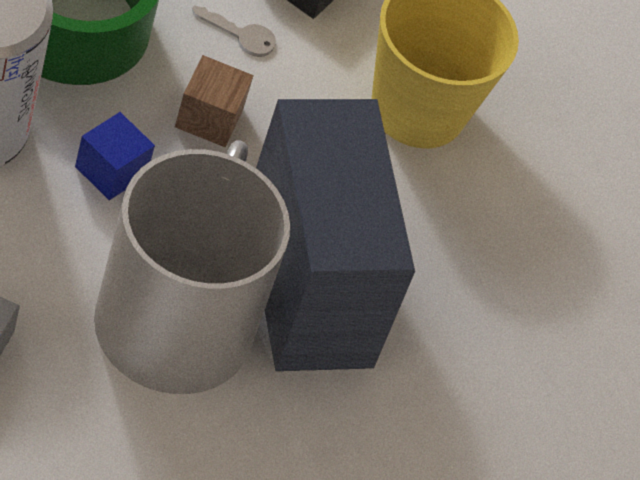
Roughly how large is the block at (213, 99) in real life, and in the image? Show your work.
Actual size ≈ 4.3 cm
Edges: (199, 136), (227, 65)
Size in pixels = √((227 - 199)² + (136 - 65)²) = 76 px
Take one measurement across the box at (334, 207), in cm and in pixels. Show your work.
Actual size ≈ 14.6 cm
Edges: (328, 99), (343, 368)
Size in pixels = √((343 - 328)² + (368 - 99)²) = 269 px
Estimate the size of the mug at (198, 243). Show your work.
Actual size ≈ 13.3 cm
Edges: (161, 391), (222, 153)
Size in pixels = √((222 - 161)² + (391 - 153)²) = 246 px
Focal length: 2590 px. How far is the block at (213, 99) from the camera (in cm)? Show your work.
Distance = focal length · actual size / size in pixels = 2590 · 4.3 / 76 = 146.5 cm
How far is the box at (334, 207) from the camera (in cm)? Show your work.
Distance = focal length · actual size / size in pixels = 2590 · 14.6 / 269 = 140.6 cm
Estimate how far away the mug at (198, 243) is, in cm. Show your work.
Distance = focal length · actual size / size in pixels = 2590 · 13.3 / 246 = 140.0 cm
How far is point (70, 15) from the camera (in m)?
1.518
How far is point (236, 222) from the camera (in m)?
1.387
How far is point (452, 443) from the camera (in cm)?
140.3
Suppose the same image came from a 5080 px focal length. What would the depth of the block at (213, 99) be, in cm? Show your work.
Distance = focal length · actual size / size in pixels = 5080 · 4.3 / 76 = 287.4 cm
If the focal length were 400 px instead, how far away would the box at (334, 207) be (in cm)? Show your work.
Distance = focal length · actual size / size in pixels = 400 · 14.6 / 269 = 21.7 cm
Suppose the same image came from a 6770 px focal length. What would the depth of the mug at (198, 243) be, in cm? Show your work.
Distance = focal length · actual size / size in pixels = 6770 · 13.3 / 246 = 366.0 cm
